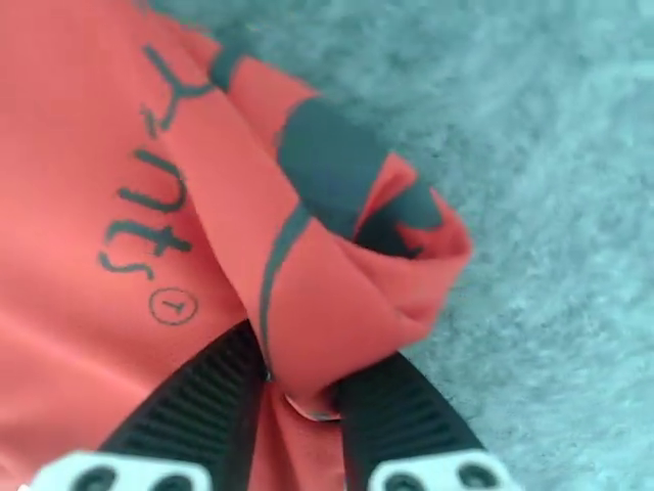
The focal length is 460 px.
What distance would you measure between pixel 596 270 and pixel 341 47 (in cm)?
7.8

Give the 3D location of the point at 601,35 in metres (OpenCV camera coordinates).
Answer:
(0.052, -0.042, 0.091)

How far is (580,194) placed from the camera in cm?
10.3

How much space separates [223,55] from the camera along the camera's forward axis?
0.307 feet

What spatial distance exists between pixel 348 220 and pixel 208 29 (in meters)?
0.048

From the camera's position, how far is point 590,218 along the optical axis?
105 mm

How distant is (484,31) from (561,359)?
8.2 cm

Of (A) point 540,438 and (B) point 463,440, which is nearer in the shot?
(B) point 463,440

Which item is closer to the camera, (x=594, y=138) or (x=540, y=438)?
(x=594, y=138)

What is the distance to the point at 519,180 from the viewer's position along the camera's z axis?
0.102m

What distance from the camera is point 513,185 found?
103mm

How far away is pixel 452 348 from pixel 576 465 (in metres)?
0.055

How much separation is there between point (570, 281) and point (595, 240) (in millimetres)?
11

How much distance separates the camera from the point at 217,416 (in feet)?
0.293

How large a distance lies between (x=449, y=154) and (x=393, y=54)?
24 mm

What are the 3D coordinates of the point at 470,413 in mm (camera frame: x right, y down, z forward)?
(37, 46, 127)

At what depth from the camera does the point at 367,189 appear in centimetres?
10.0

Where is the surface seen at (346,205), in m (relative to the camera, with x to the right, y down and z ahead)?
(0.002, -0.009, 0.101)

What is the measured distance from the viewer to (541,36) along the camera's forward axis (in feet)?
0.301

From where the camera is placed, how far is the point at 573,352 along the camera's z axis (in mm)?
118

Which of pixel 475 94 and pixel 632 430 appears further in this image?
pixel 632 430
